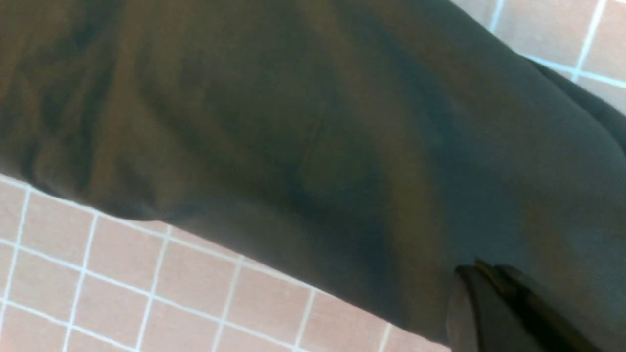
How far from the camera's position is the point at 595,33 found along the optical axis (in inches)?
9.11

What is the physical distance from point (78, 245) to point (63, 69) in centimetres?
10.6

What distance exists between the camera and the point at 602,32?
231mm

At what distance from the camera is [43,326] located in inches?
11.21

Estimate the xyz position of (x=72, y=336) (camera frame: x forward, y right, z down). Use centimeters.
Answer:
(28.3, -15.9, 9.7)

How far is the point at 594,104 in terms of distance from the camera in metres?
0.23

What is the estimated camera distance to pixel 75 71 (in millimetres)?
260

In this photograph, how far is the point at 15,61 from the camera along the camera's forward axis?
26.2cm

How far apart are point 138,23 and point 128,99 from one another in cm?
4.4

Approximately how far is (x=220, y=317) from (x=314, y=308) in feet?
0.19

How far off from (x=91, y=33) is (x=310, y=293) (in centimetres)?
19.7

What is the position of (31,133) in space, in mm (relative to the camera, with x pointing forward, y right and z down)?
(264, -172, -30)

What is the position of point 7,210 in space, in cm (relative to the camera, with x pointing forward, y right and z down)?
(27.7, -19.7, 1.6)

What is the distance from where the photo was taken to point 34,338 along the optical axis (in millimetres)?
287

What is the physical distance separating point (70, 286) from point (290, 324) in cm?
14.0

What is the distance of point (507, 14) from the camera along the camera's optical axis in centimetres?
23.6

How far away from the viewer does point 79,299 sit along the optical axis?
279 millimetres

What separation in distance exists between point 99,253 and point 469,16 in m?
0.25
